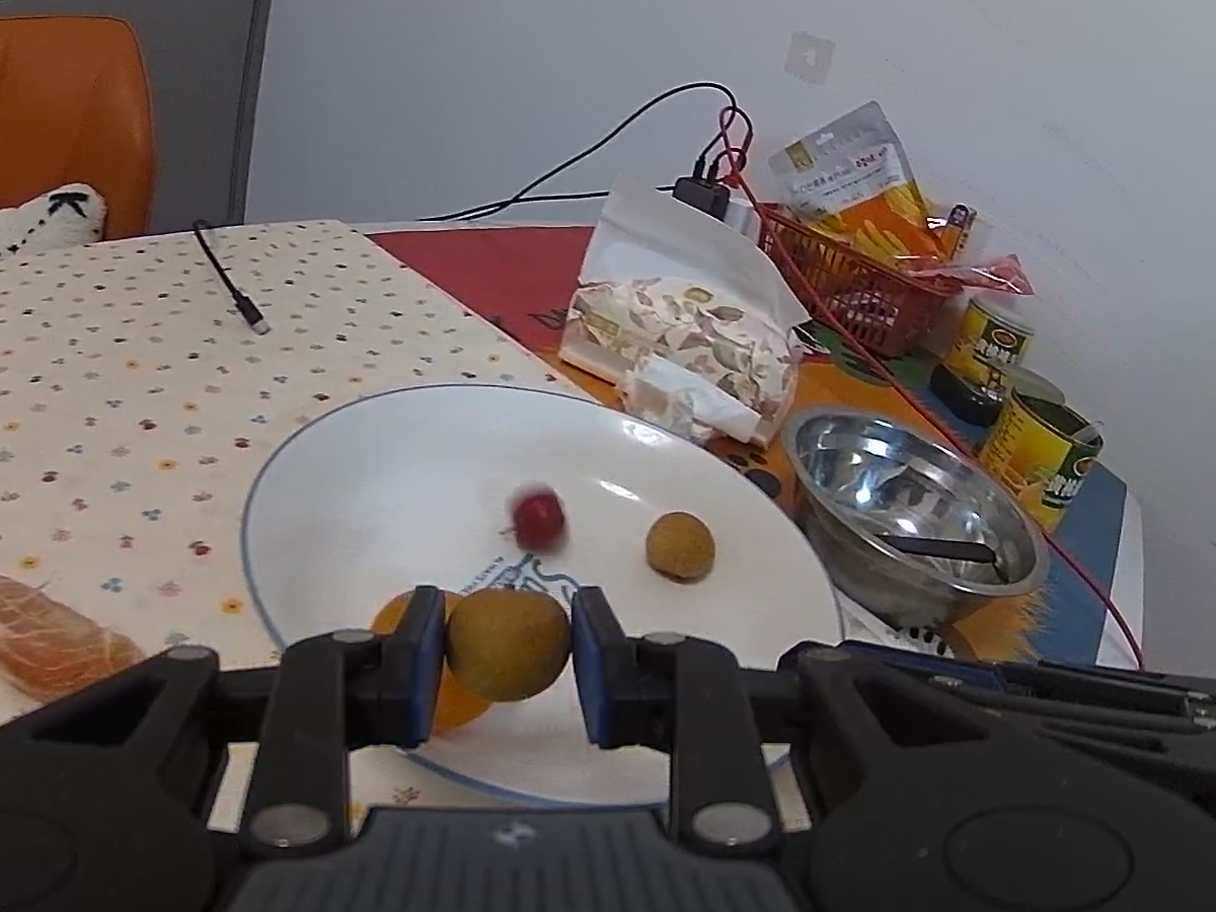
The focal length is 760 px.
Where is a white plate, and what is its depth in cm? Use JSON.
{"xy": [388, 497], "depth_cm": 28.7}
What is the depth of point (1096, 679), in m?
0.15
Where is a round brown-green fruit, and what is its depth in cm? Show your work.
Pixel: (507, 637)
Edges: (503, 701), (512, 589)
Size in the image = √((512 − 503)² + (701 − 589)²) = 112 px
Real size ≈ 2.2 cm
Distance = focal length × real size ÷ size in the image = 760 × 2.2 ÷ 112 = 14.9 cm
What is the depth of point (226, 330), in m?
0.41
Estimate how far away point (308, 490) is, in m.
0.26
